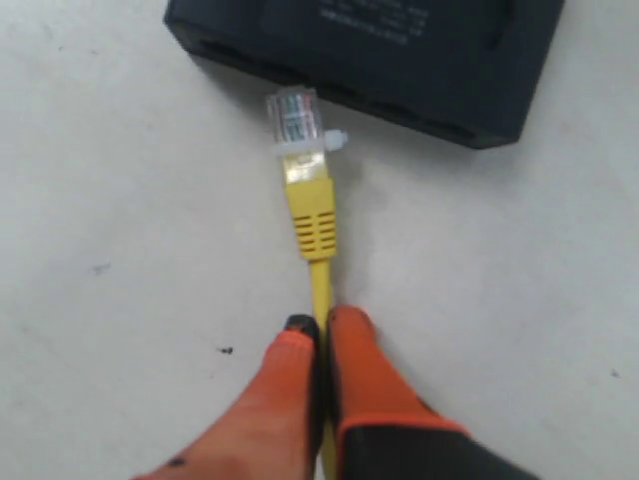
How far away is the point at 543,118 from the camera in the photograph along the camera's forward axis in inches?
5.33

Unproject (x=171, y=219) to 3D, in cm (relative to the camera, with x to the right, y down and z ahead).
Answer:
(-3.9, 0.0, 12.9)

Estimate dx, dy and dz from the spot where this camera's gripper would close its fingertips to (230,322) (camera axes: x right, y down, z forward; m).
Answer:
(-0.025, -0.006, 0.012)

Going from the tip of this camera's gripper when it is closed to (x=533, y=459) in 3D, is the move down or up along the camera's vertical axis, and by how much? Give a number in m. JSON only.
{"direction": "down", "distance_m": 0.034}

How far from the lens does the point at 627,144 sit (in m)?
0.14

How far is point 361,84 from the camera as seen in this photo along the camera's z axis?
111 mm

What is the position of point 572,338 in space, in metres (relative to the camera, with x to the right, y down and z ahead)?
(0.071, 0.033, 0.139)

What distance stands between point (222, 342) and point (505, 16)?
4.13 inches

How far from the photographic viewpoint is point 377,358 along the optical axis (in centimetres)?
9.2

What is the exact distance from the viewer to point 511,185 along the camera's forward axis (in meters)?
0.14

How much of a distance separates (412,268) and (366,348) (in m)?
0.04

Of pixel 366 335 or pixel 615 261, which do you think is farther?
pixel 615 261

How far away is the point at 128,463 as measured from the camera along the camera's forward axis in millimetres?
132

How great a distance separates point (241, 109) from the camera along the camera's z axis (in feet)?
0.42

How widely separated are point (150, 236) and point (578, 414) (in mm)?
128

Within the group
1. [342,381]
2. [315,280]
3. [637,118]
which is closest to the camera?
[342,381]

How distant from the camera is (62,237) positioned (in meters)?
0.13

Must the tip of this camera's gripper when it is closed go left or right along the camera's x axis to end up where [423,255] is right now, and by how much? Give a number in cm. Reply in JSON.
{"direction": "right", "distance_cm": 2.7}

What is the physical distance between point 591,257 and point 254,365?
0.321ft

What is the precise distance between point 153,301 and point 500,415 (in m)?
0.10

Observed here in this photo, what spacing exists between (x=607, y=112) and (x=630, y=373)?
7.4 centimetres

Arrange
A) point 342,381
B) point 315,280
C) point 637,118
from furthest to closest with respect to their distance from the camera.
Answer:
point 637,118 > point 315,280 > point 342,381

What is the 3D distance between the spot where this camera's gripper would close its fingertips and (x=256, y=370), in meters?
0.02

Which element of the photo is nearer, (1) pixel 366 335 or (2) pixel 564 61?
(1) pixel 366 335

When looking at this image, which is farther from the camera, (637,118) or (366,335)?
(637,118)

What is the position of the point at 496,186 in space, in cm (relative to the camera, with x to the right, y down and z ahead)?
(4.9, -0.9, 13.5)

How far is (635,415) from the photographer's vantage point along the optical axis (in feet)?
0.46
